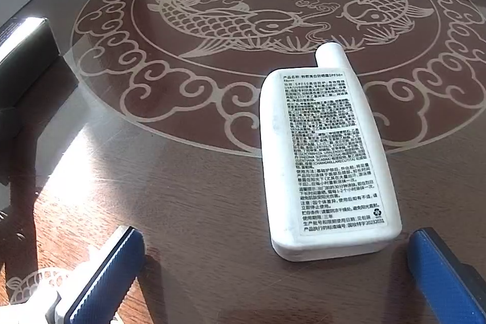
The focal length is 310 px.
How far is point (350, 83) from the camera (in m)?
0.139
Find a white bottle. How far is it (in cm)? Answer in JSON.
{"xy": [332, 202], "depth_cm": 10.6}
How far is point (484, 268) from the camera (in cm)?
10.3
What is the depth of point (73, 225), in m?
0.115
